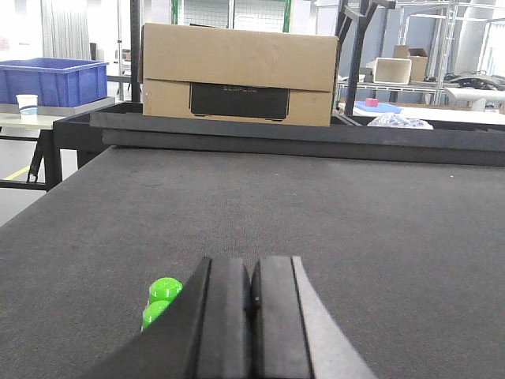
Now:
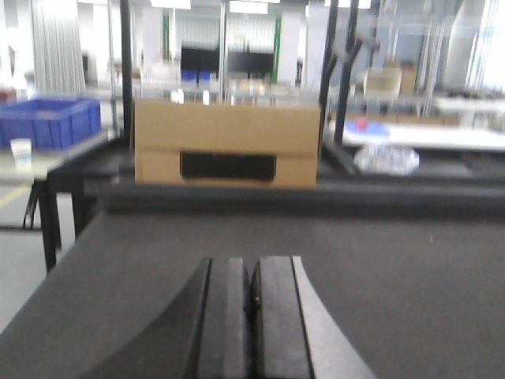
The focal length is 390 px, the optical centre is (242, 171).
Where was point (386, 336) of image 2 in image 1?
[408, 240]
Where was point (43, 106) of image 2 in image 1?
[49, 66]
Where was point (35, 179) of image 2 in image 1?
[41, 130]
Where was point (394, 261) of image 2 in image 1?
[413, 190]
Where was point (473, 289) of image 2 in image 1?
[499, 212]
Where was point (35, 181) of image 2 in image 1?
[40, 133]
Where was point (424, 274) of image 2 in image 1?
[446, 200]
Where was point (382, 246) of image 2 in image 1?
[399, 179]
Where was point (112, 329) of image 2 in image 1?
[117, 224]
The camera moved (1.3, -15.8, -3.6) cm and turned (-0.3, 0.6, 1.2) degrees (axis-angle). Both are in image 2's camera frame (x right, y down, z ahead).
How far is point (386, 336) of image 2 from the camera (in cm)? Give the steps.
Same point in image 1: (408, 240)
Lens distortion: small
With the camera's turn undone = (408, 240) rotated by (0.3, -0.6, -1.2) degrees = (404, 234)
Shift in y = 234 - 336 = -102 px
Pixels from centre = 234 - 171 = 63 px
Depth = (focal length * move down - pixels from centre * move ahead) / shift = (390 * (-15.8) - 63 * (-3.6)) / (-102) = (-6162 - (-226.8)) / (-102) = -5935.2 / (-102) = 58.2 cm
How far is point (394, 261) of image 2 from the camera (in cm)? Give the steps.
Same point in image 1: (413, 190)
Lens distortion: small
With the camera's turn undone = (413, 190) rotated by (0.3, -0.6, -1.2) degrees = (408, 184)
Shift in y = 184 - 261 = -77 px
Pixels from centre = 184 - 171 = 13 px
Depth = (focal length * move down - pixels from centre * move ahead) / shift = (390 * (-15.8) - 13 * (-3.6)) / (-77) = (-6162 - (-46.8)) / (-77) = -6115.2 / (-77) = 79.4 cm
